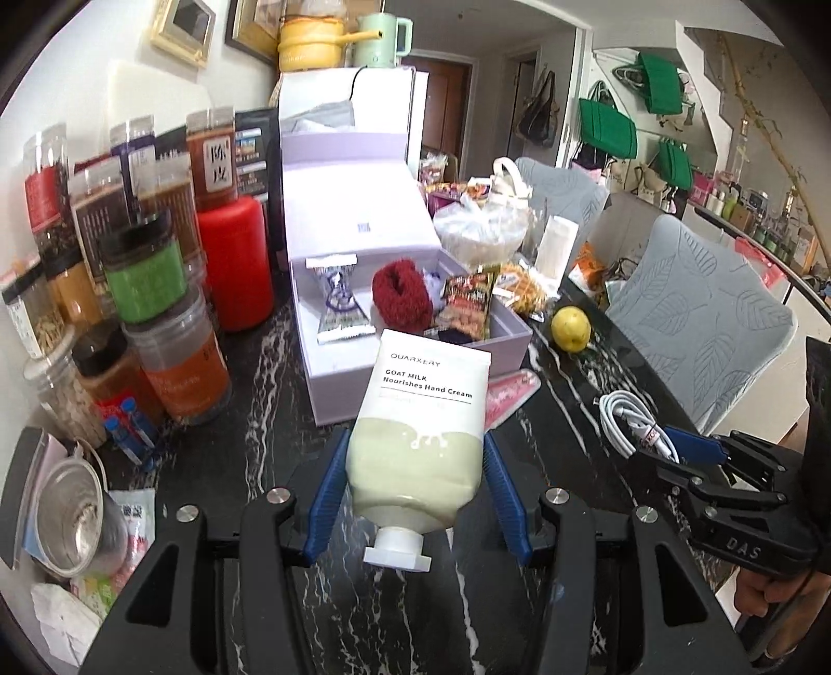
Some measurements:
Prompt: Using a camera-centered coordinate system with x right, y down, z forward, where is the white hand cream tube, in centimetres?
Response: [0.3, 2.9, 11.4]

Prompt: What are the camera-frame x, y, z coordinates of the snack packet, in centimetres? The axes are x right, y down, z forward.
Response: [6.0, -4.8, 34.5]

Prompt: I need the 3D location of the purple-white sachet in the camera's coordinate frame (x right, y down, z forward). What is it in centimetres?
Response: [-8.6, -5.1, 35.7]

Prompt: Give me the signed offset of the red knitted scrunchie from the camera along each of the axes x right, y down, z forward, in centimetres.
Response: [-1.1, -6.3, 34.9]

